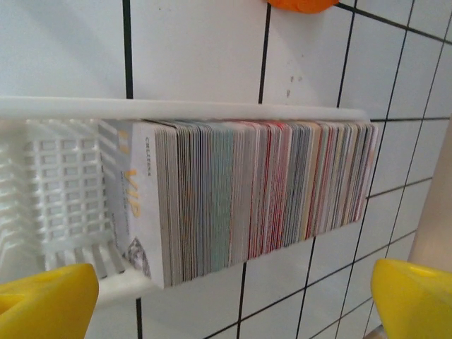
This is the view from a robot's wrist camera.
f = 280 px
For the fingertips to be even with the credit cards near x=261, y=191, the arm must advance 72 millimeters.
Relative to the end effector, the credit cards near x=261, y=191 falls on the right.
